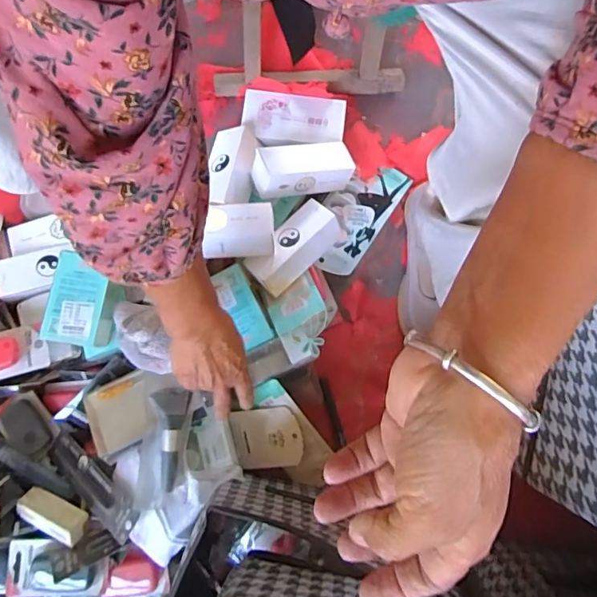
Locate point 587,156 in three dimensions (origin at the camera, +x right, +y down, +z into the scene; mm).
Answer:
(124, -62, 202)

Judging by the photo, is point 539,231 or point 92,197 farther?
point 92,197

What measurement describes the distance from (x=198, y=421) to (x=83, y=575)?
187 millimetres

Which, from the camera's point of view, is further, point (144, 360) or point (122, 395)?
point (122, 395)

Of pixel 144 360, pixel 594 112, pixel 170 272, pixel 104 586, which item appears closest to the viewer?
pixel 594 112

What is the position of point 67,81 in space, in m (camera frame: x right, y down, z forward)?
(-0.117, -0.110, 0.230)

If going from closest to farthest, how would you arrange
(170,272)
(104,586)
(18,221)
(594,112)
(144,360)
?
(594,112) < (170,272) < (144,360) < (104,586) < (18,221)

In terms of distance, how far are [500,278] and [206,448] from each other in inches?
18.10

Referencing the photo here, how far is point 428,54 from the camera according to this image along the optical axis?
0.712 meters

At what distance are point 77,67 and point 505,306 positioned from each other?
22.7 cm

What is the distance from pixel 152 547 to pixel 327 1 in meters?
0.567

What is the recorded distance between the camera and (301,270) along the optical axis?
25.98 inches

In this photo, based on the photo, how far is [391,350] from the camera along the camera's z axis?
69.2 centimetres

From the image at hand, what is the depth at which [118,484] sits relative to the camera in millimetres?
579

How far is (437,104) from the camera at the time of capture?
28.16 inches

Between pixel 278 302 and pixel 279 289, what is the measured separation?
0.018 metres

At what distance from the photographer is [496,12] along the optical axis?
11.73 inches

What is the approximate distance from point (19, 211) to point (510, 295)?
68.9 centimetres

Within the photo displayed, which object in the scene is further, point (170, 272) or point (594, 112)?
point (170, 272)

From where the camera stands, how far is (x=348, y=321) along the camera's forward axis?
0.691m

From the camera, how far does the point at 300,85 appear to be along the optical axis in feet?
2.185

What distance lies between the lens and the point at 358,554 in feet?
0.913

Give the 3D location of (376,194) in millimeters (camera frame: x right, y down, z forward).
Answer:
(114, -156, 696)
